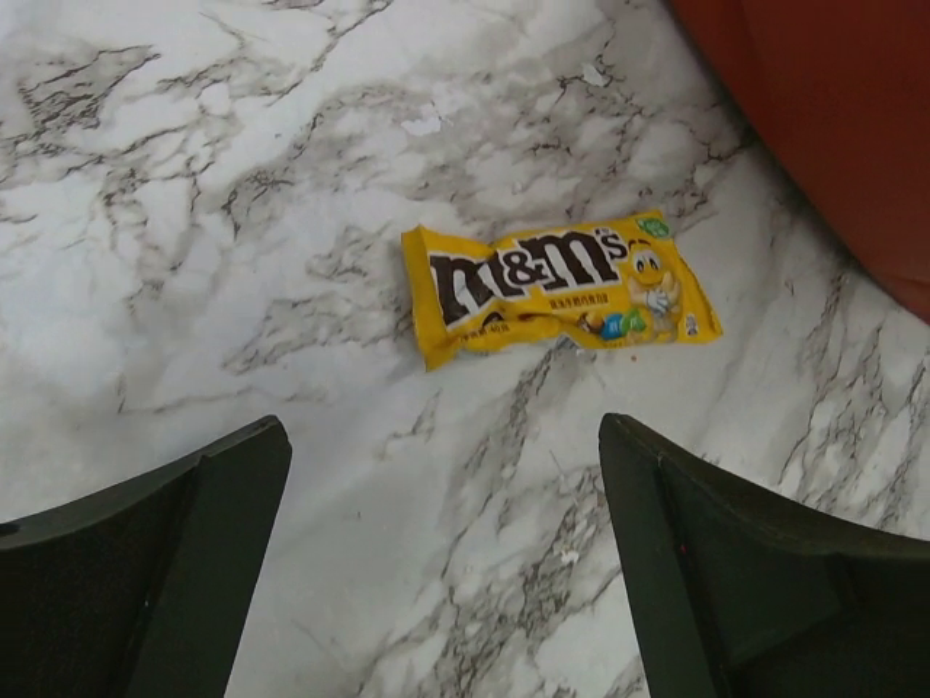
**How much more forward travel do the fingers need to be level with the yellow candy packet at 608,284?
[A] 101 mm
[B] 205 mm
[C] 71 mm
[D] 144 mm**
[C] 71 mm

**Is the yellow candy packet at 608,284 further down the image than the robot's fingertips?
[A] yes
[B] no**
[B] no

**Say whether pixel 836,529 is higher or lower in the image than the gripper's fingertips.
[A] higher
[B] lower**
[B] lower

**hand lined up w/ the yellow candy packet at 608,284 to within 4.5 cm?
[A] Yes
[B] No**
[B] No

